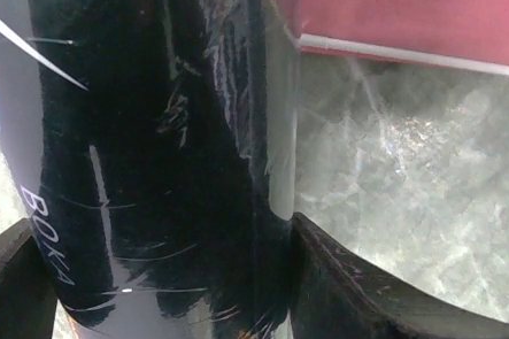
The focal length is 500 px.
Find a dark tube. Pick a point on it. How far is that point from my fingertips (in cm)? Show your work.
Where the fingertips would meet: at (179, 217), depth ~ 14.9 cm
Dark tube: at (131, 53), depth ~ 7.1 cm
Forward = object depth - fingertip depth = 7.1 - 14.9 = -7.8 cm
Right of the fingertips ~ -0.4 cm
Down from the fingertips ~ -3.3 cm
Straight-line distance = sqrt(forward**2 + right**2 + down**2) = sqrt((-7.8)**2 + (-0.4)**2 + (-3.3)**2) = 8.5 cm
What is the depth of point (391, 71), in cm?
15.4
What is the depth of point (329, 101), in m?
0.167
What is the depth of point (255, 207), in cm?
9.6
